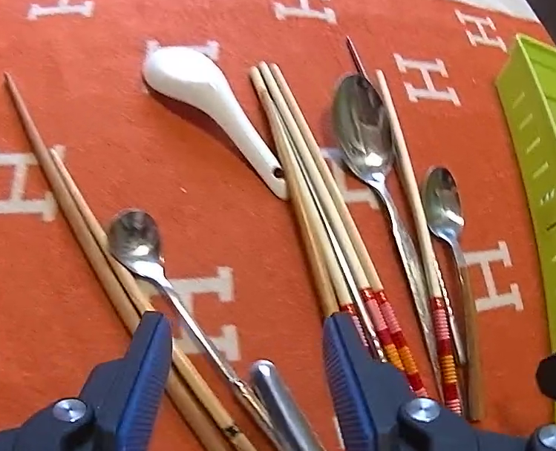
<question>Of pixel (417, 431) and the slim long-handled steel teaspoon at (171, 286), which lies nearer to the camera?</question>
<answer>pixel (417, 431)</answer>
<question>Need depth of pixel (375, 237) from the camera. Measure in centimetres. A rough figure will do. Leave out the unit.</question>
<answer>25</answer>
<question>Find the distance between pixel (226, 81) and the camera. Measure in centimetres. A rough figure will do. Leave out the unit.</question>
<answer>27</answer>
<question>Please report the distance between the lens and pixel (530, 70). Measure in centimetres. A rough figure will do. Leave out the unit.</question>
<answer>28</answer>
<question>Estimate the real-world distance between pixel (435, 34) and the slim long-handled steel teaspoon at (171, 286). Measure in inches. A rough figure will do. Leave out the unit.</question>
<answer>11</answer>
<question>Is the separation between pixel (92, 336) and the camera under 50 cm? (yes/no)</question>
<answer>Yes</answer>
